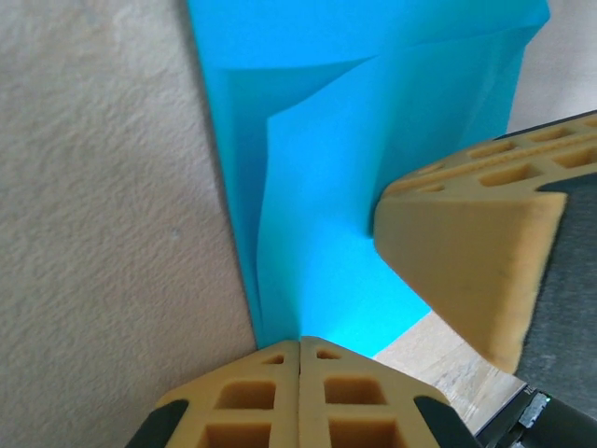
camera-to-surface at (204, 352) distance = 3.0 inches
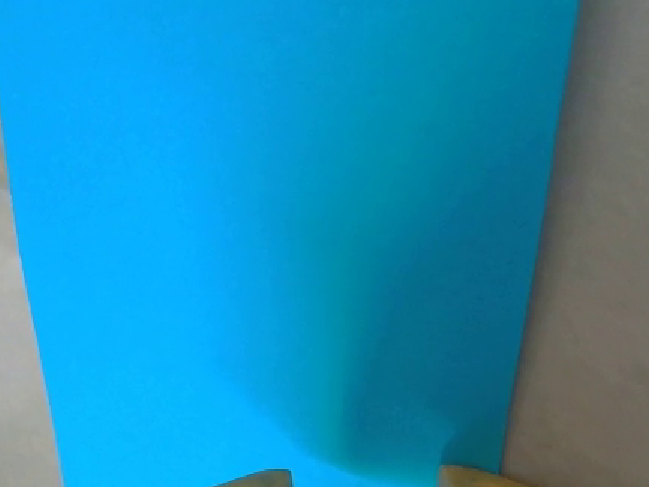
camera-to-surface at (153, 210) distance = 4.1 inches
